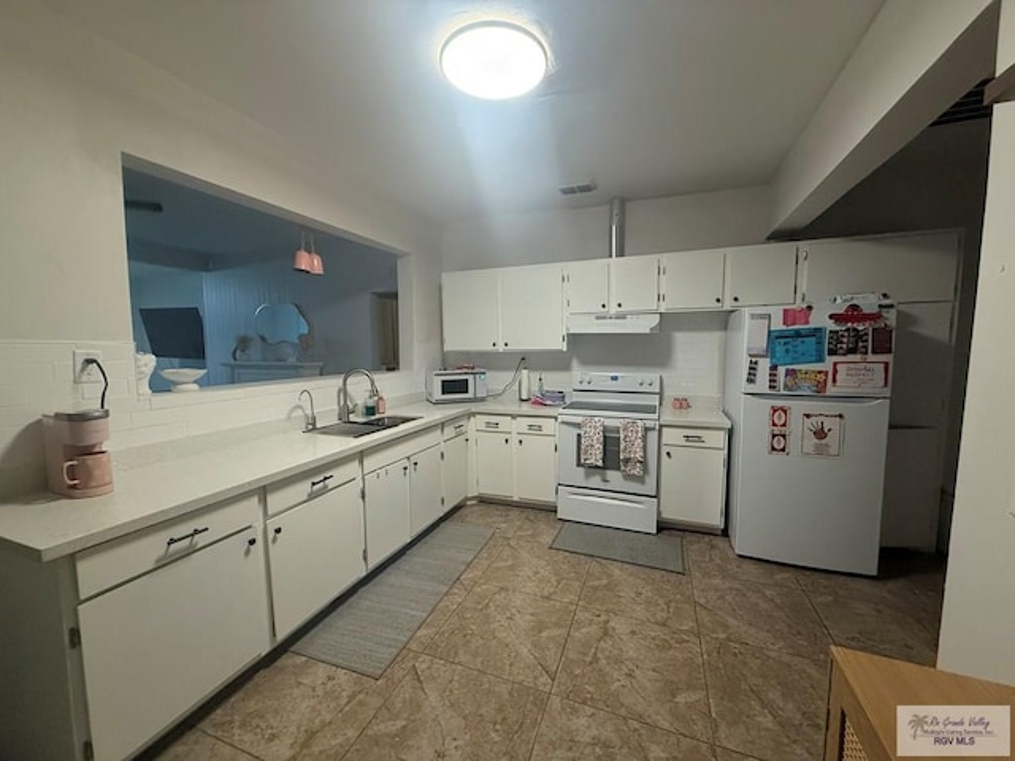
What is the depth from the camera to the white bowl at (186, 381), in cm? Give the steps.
Opposite edges: (159, 373), (207, 373)
Real span parallel to the image plane ≈ 23.6 cm
Apparent span = 207 - 159 = 48 px
Focal length ≈ 410 px
Depth = focal length * real span / apparent span = 410 * 23.6 / 48 = 201.6 cm
